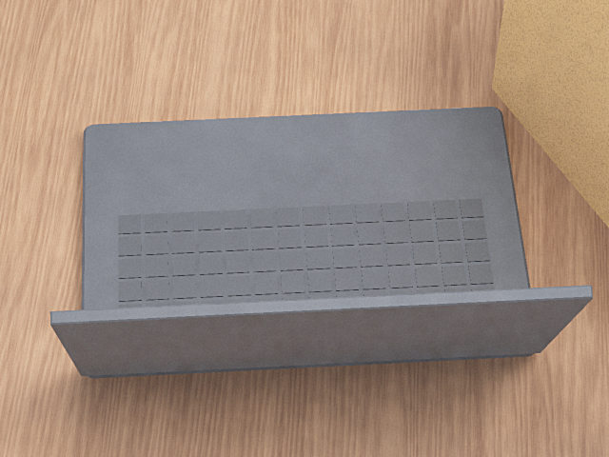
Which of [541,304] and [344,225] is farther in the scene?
[344,225]

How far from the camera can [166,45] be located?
4.561 feet

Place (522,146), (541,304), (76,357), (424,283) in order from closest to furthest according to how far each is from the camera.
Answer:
(541,304) < (76,357) < (424,283) < (522,146)

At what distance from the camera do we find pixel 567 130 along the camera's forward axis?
1287 millimetres

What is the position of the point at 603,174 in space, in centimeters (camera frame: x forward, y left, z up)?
(126.6, -21.3, 3.8)

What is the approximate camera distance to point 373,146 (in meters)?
1.321

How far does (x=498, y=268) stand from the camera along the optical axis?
1260mm

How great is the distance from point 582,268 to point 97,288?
0.346 metres

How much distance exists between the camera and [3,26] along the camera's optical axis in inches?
55.12

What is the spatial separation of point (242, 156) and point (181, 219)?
7.2cm

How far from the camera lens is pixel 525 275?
1.257 metres

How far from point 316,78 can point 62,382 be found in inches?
12.64

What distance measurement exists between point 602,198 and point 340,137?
19.8 centimetres

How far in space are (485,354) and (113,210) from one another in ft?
0.944

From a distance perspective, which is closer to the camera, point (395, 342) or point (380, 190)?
point (395, 342)

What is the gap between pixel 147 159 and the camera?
131.2cm

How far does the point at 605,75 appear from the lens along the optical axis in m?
1.202

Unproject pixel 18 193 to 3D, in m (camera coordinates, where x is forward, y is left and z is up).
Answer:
(1.308, 0.210, 0.026)

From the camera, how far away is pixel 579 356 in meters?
1.233

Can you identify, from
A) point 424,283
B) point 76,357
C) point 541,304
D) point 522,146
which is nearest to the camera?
point 541,304

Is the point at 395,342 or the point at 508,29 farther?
the point at 508,29

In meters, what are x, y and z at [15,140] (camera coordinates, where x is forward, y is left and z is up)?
(1.336, 0.217, 0.066)

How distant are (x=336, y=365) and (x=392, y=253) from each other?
9.6cm
